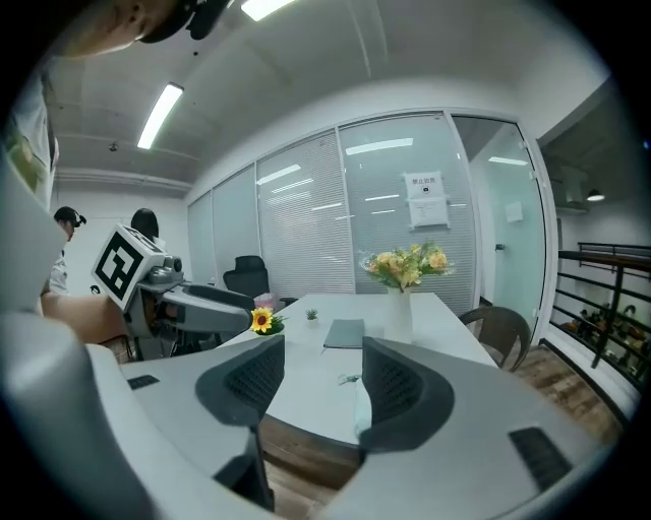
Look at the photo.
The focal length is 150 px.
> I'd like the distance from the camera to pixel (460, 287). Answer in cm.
roughly 103.6 centimetres
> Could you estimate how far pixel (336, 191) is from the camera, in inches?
roughly 53.1 inches
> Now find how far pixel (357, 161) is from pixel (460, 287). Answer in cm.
roughly 143.1 centimetres
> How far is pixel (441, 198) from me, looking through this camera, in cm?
roughly 102.6 centimetres
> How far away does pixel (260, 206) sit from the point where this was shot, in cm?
roughly 167.4 centimetres
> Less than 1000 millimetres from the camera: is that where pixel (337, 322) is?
yes
